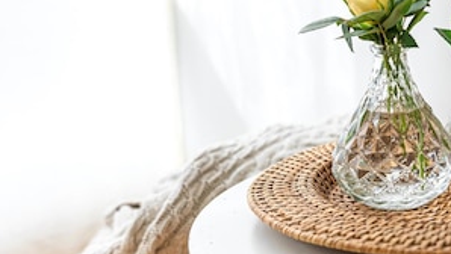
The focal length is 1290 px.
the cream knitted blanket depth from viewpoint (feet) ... 5
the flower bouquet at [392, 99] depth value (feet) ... 4
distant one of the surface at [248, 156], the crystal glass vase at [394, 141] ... surface at [248, 156]
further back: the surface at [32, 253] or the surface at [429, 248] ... surface at [32, 253]
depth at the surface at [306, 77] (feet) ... 6
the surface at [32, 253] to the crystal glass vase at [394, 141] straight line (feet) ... 3
